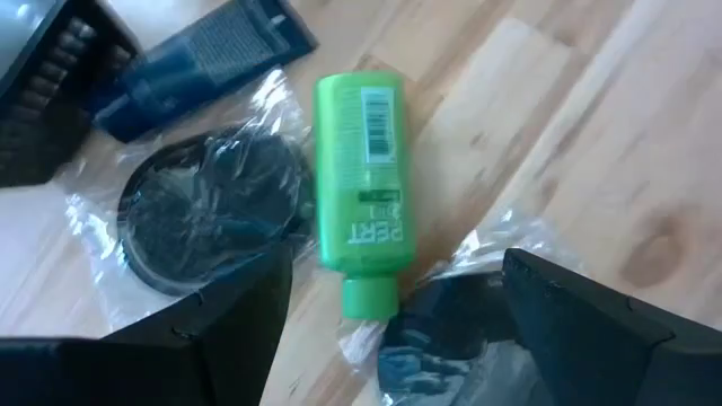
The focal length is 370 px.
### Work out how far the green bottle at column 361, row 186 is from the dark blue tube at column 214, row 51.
about 9.8 centimeters

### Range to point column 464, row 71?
about 17.1 centimeters

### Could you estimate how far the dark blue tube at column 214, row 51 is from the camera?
about 17.0 centimeters

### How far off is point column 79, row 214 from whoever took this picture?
about 18.3 centimeters

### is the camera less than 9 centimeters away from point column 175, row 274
no

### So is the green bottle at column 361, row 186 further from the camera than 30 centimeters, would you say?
no

